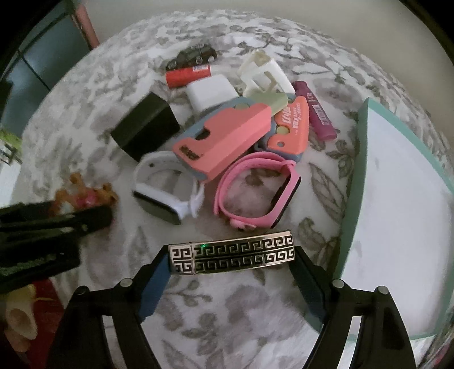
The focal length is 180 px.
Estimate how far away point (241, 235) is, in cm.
11.3
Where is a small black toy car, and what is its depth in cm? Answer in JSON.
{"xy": [199, 54], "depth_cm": 15.5}
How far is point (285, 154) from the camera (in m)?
0.113
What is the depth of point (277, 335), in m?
0.091
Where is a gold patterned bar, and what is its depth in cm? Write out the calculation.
Location: (264, 250)
Edge pixels: (230, 239), (233, 270)
Apparent span = sqrt((233 - 230)^2 + (270 - 239)^2) = 31 px
True span: about 1.8 cm
Distance from the camera = focal length * true span / apparent span = 180 * 1.8 / 31 = 10.5 cm
